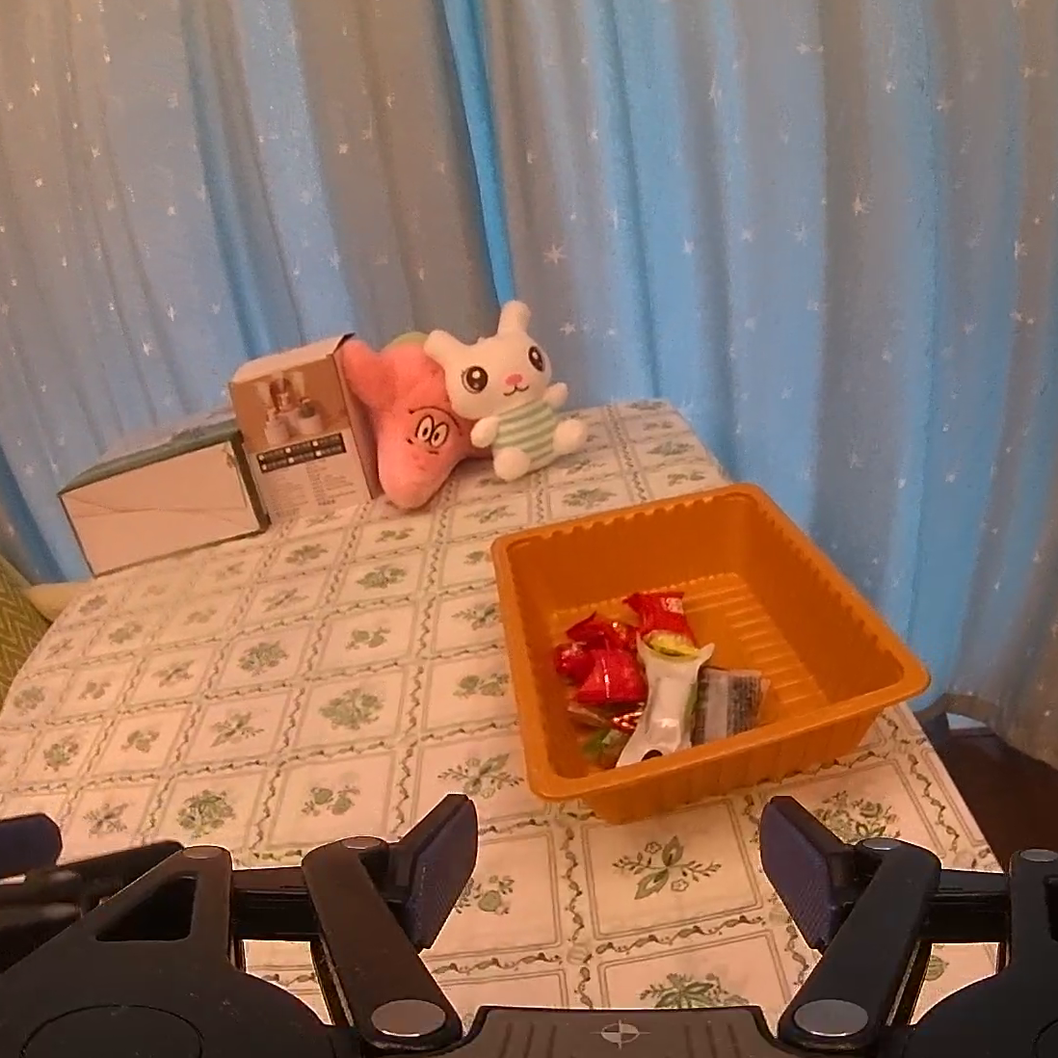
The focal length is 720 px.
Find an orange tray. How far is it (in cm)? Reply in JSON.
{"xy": [767, 599], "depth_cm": 53.2}
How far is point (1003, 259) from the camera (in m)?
0.805
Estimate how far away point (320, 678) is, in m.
0.541
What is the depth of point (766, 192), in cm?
80.4
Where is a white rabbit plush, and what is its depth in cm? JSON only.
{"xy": [500, 386], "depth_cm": 72.6}
